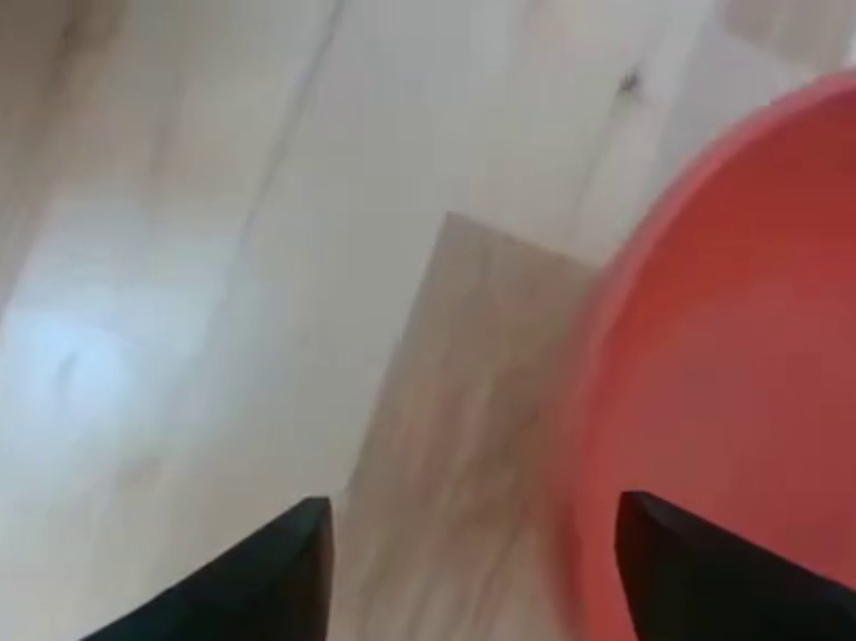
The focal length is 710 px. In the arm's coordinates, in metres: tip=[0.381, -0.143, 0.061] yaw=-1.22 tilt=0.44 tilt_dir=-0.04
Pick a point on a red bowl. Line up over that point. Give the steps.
Red bowl: at (835, 387)
Where the gripper would land: (401, 496)
Error right in the picture ~ 0.104 m
Error up in the picture ~ 0.026 m
Picture right, in the arm's axes = (cos(yaw), sin(yaw)) = (cos(-1.22), sin(-1.22)) = (0.344, -0.939)
Picture up, in the arm's axes = (-sin(yaw), cos(yaw)) = (0.939, 0.344)
Move = error right * picture right + error up * picture up = 0.104 * (0.344, -0.939) + 0.026 * (0.939, 0.344) = (0.060, -0.089) m
New position = tip + move = (0.381, -0.143) + (0.060, -0.089) = (0.441, -0.232) m
Length of the move = sqrt(0.060**2 + (-0.089)**2) = 0.107 m
Lined up before moving (within 0.02 m)? 0.107 >= 0.02, so no
